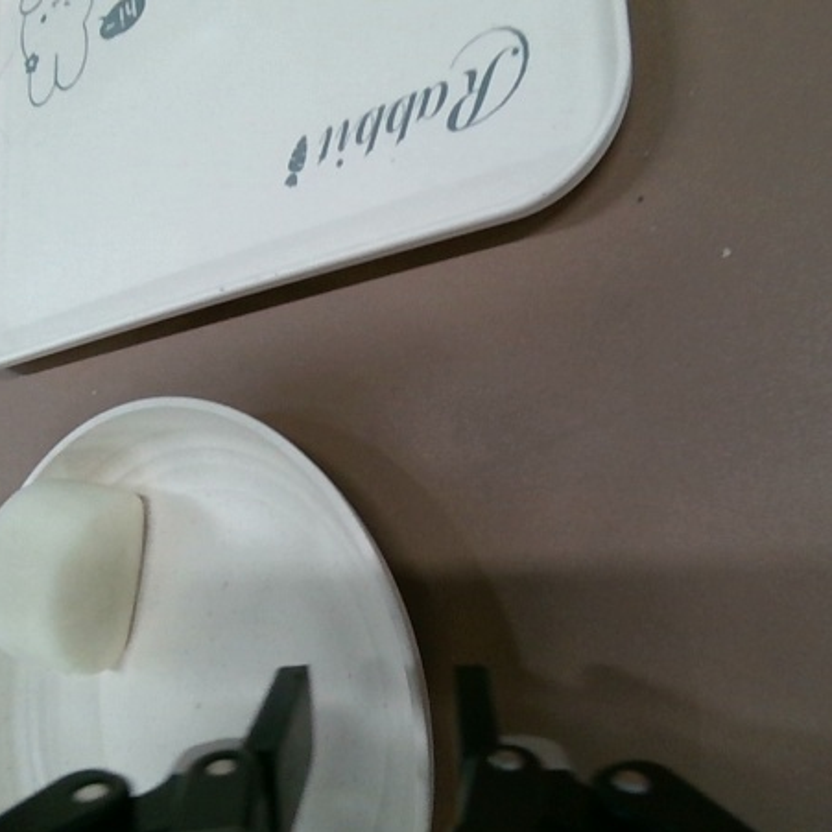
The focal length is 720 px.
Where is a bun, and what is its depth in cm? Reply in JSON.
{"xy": [56, 570], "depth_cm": 21.5}
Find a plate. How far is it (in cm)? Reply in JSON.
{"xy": [183, 626], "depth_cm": 22.3}
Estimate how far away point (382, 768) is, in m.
0.18
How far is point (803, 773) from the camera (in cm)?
15.0
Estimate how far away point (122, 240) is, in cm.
27.5
